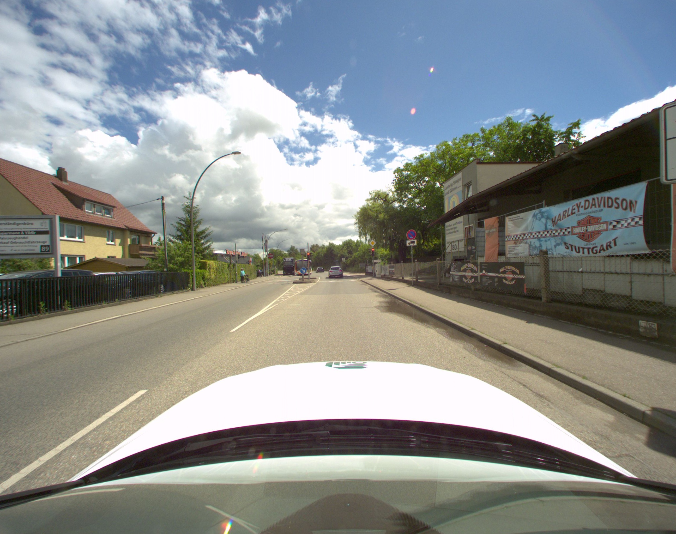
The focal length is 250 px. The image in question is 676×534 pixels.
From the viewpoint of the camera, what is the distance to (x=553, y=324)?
5238 mm

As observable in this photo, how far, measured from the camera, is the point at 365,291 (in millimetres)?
14508

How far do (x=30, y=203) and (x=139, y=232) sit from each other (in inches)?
390

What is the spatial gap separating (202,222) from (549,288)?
28.6 metres

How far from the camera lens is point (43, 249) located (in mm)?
9532

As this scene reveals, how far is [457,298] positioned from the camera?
944 centimetres

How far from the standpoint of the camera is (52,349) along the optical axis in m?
5.24

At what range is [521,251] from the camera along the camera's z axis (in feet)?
26.8

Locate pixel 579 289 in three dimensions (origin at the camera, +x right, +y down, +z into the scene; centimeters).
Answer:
(594, 60, 634)

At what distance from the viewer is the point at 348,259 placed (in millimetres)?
65607

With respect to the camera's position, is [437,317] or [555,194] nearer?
[437,317]

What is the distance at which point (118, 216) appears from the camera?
29413 mm

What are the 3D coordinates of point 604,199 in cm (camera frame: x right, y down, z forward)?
(582, -145, 561)

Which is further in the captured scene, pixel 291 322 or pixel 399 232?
pixel 399 232

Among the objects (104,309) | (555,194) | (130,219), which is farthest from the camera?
(130,219)

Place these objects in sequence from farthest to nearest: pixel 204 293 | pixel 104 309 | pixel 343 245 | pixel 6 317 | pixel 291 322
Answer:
1. pixel 343 245
2. pixel 204 293
3. pixel 104 309
4. pixel 6 317
5. pixel 291 322

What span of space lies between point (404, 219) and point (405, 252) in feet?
32.2

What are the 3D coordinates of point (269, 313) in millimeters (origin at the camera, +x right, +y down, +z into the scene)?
(-2414, 1532, 8284)

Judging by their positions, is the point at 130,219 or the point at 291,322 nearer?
the point at 291,322

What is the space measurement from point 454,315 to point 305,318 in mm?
4116

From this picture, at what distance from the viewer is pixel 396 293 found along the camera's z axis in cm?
1207

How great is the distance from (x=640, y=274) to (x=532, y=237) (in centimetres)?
281

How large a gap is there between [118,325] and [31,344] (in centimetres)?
184
